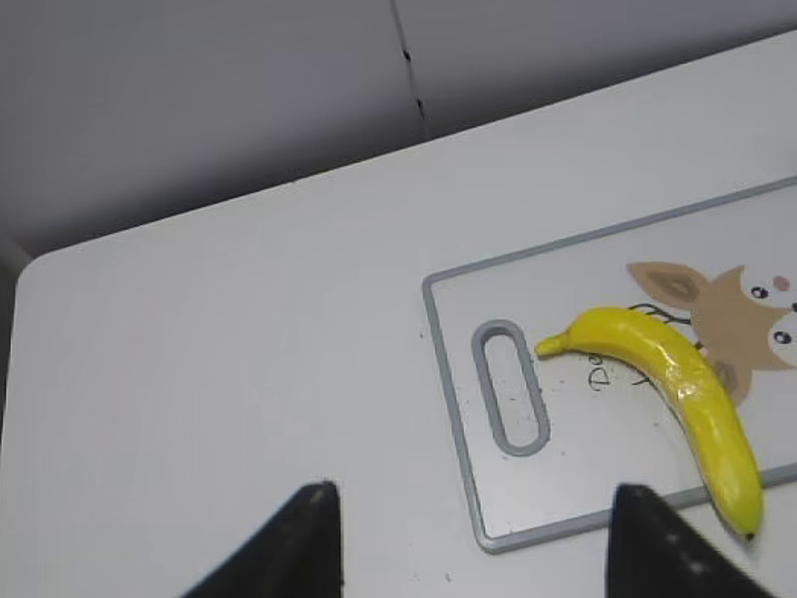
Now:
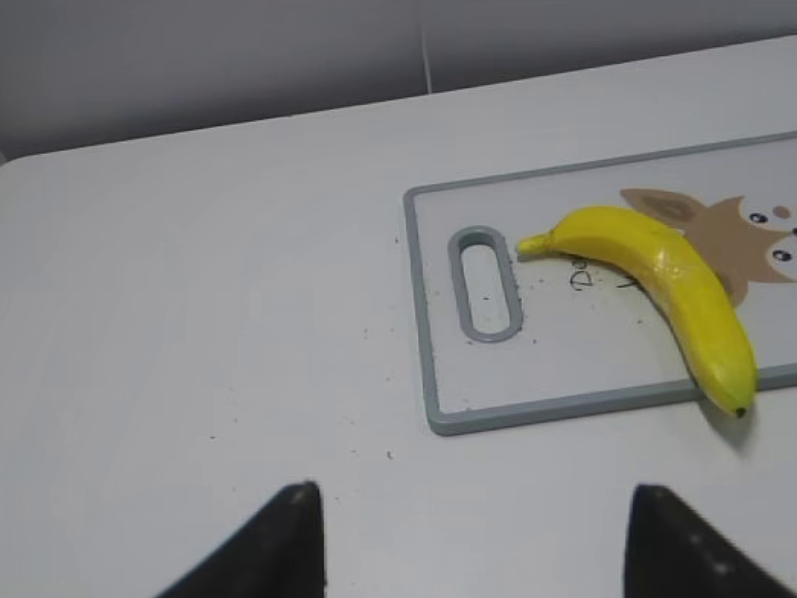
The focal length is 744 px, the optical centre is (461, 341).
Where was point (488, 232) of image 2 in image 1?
[508, 325]
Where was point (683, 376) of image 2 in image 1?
[698, 484]
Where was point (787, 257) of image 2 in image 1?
[787, 339]
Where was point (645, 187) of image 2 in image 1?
[650, 260]
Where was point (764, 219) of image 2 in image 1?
[764, 294]
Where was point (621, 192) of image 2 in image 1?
[627, 267]
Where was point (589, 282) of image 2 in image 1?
[606, 380]
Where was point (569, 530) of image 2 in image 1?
out of view
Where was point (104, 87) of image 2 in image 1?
[108, 178]
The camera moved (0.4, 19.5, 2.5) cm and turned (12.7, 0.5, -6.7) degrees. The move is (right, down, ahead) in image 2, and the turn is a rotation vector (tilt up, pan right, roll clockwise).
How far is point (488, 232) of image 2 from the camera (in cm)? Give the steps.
In image 1: (508, 325)
Lens distortion: small
Without the rotation = (508, 325) rotated by (-12.7, -0.5, 6.7) degrees = (494, 497)
Shift in y = 497 − 232 = 265 px
Pixels from centre = 497 − 341 = 156 px
Depth = (focal length × move down − pixels from centre × move ahead) ÷ shift = (744 × 19.5 − 156 × 2.5) ÷ 265 = (14508 − 390) ÷ 265 = 14118 ÷ 265 = 53.3 cm
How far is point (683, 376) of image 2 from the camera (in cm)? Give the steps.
In image 1: (698, 484)
Lens distortion: small
Without the rotation = (698, 484) rotated by (-12.7, -0.5, 6.7) degrees = (679, 694)
Shift in y = 694 − 376 = 318 px
Pixels from centre = 694 − 341 = 353 px
Depth = (focal length × move down − pixels from centre × move ahead) ÷ shift = (744 × 19.5 − 353 × 2.5) ÷ 318 = (14508 − 882.5) ÷ 318 = 13625.5 ÷ 318 = 42.8 cm
